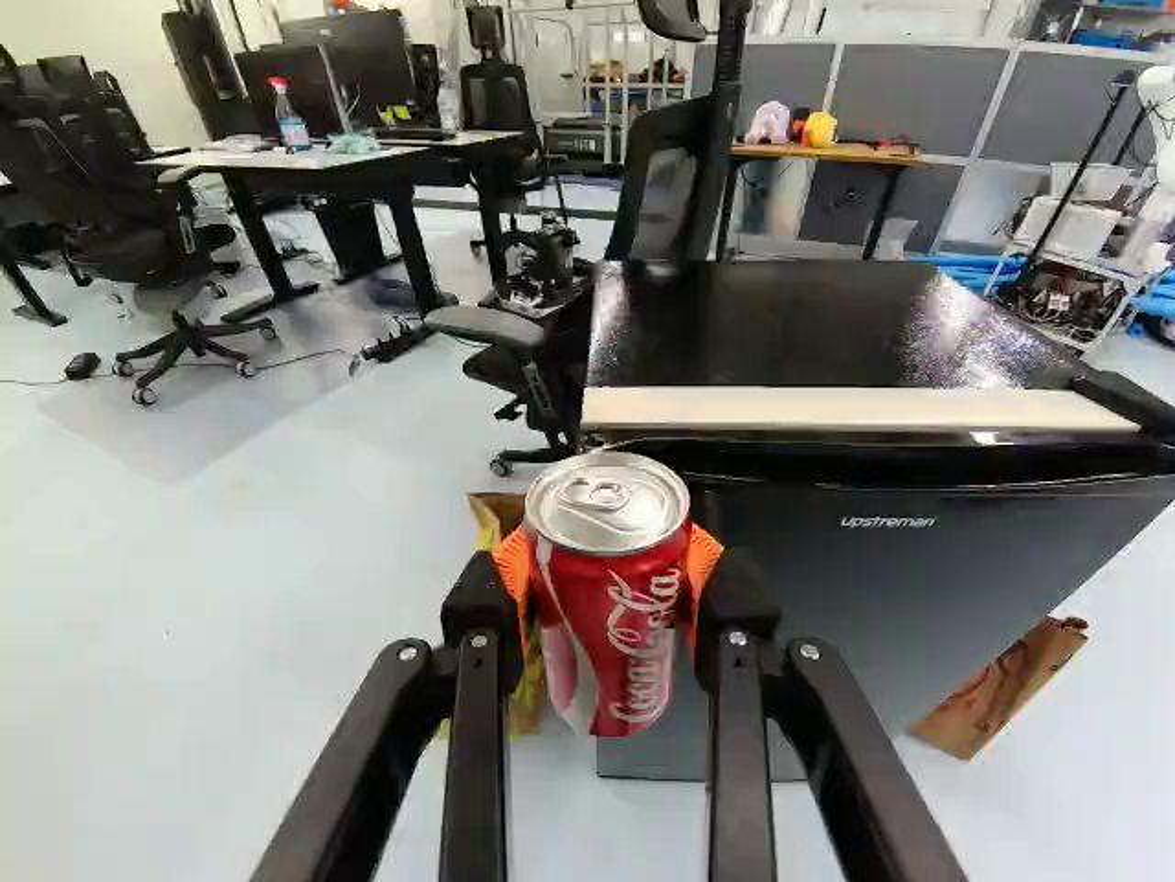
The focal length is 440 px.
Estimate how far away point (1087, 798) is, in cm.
78.9
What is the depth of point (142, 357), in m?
2.000
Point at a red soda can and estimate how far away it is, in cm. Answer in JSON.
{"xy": [606, 509], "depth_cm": 14.4}
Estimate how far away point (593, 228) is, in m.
3.580
